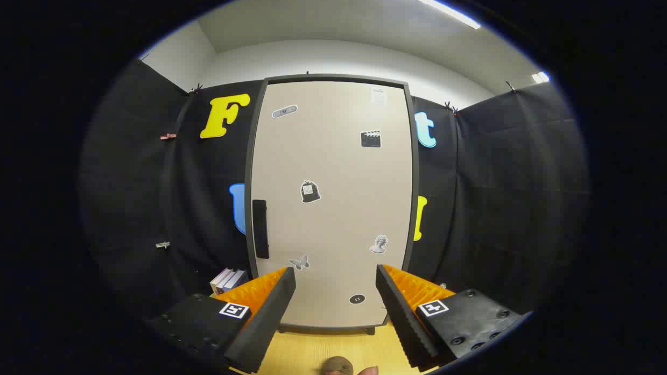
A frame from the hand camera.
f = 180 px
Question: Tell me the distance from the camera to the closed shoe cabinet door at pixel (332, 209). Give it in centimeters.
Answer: 35.6 centimetres

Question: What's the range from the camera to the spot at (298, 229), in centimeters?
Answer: 35.3 centimetres

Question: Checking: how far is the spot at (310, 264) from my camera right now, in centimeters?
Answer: 35.5 centimetres

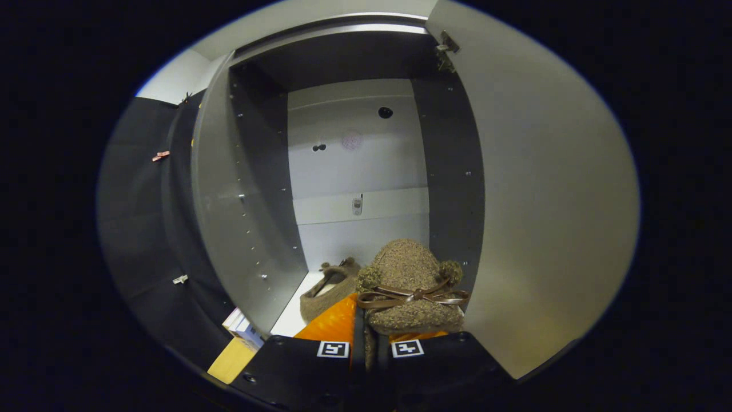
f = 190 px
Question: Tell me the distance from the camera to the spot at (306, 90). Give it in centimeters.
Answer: 36.8 centimetres

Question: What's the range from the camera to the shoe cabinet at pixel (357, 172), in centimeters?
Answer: 43.6 centimetres

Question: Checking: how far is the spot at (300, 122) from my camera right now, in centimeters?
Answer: 39.4 centimetres

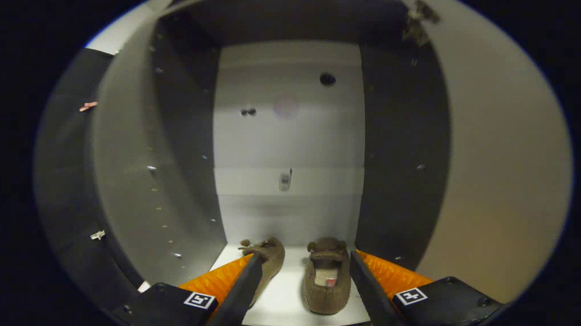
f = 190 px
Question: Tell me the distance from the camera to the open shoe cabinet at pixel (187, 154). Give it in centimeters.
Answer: 29.7 centimetres

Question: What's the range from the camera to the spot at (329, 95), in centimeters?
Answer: 37.0 centimetres

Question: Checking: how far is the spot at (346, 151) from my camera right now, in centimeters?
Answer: 39.3 centimetres

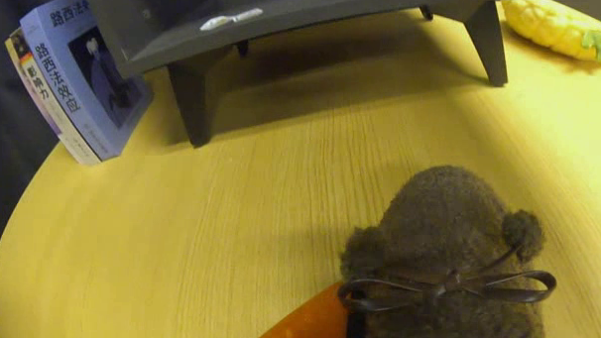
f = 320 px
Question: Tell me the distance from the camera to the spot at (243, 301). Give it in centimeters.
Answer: 19.9 centimetres

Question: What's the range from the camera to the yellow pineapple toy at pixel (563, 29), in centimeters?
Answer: 24.3 centimetres

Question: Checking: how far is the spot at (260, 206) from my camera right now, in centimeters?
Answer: 25.7 centimetres

